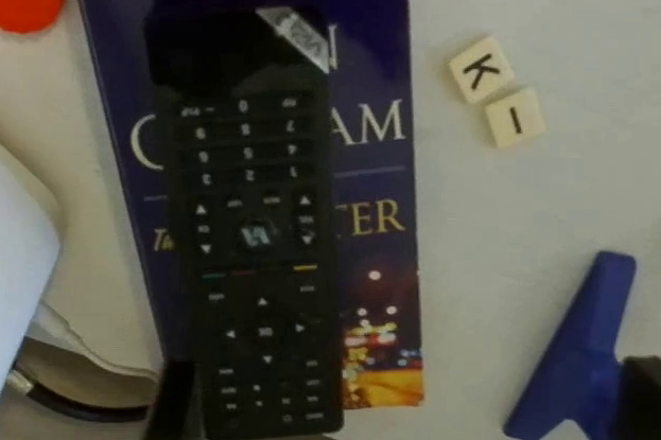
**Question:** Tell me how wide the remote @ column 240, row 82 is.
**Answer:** About 53 millimeters

